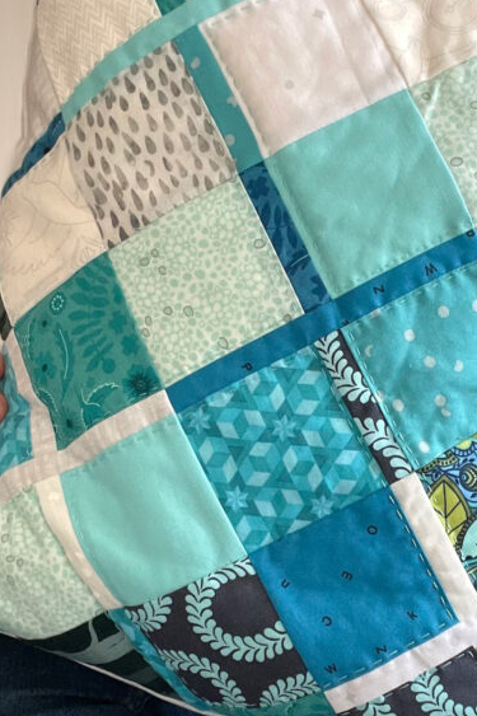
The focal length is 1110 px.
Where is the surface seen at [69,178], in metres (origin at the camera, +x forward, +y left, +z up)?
(0.61, 0.09, 0.10)

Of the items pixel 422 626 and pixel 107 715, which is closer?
pixel 422 626

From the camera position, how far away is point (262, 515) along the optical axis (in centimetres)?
55

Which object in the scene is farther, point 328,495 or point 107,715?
point 107,715

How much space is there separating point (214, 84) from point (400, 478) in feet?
0.72

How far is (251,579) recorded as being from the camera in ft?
1.79

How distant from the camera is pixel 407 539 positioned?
21.1 inches

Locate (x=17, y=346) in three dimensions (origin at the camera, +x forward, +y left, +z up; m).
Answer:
(0.62, 0.12, 0.01)

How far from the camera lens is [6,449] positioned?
0.60 metres

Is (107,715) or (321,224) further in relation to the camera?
(107,715)

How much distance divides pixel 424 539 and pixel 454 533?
0.02m

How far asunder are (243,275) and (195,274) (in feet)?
0.08

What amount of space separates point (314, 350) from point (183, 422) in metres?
0.08

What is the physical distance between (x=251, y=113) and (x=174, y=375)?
0.14 m

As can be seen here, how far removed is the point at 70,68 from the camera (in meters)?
0.62

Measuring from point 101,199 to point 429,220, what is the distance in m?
0.17

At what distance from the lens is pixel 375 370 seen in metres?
0.55

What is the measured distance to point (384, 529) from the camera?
538 millimetres

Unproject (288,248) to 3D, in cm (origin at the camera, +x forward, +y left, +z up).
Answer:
(56, -3, 5)

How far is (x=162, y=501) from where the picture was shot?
56 centimetres

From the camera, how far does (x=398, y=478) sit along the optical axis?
54cm
